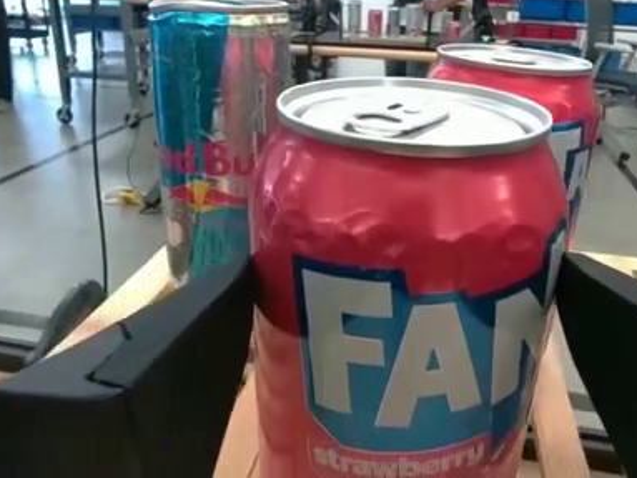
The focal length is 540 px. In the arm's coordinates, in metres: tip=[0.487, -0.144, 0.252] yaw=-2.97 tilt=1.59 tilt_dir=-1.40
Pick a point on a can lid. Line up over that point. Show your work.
Can lid: pixel (396, 117)
Spot straight below the gripper: (413, 273)
Offset right in the picture ≈ -0.004 m
Offset up in the picture ≈ -0.006 m (as if seen from straight overhead; perspective puts the point's pixel above the landing spot)
Picture right, in the arm's axes = (cos(yaw), sin(yaw)) = (cos(-2.97), sin(-2.97)) = (-0.985, -0.171)
Picture up, in the arm's axes = (-sin(yaw), cos(yaw)) = (0.171, -0.985)
Move = offset right · picture right + offset up · picture up = -0.004 · (-0.985, -0.171) + (-0.006) · (0.171, -0.985) = (0.003, 0.007) m
New position = tip + move = (0.487, -0.144) + (0.003, 0.007) = (0.490, -0.137) m
Length of the move = √(0.003² + 0.007²) = 0.008 m
Already lined up (within 0.02 m)? 0.008 < 0.02, so yes
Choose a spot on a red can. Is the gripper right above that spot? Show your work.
Red can: pixel (408, 195)
Spot straight below the gripper: (413, 273)
Offset right in the picture ≈ -0.003 m
Offset up in the picture ≈ -0.021 m (as if seen from straight overhead; perspective puts the point's pixel above the landing spot)
Picture right, in the arm's axes = (cos(yaw), sin(yaw)) = (cos(-2.97), sin(-2.97)) = (-0.985, -0.171)
Picture up, in the arm's axes = (-sin(yaw), cos(yaw)) = (0.171, -0.985)
Move = offset right · picture right + offset up · picture up = -0.003 · (-0.985, -0.171) + (-0.021) · (0.171, -0.985) = (-0.001, 0.021) m
New position = tip + move = (0.487, -0.144) + (-0.001, 0.021) = (0.486, -0.123) m
Length of the move = √((-0.001)² + 0.021²) = 0.021 m
Lined up (within 0.02 m)? 0.021 ≥ 0.02, so no
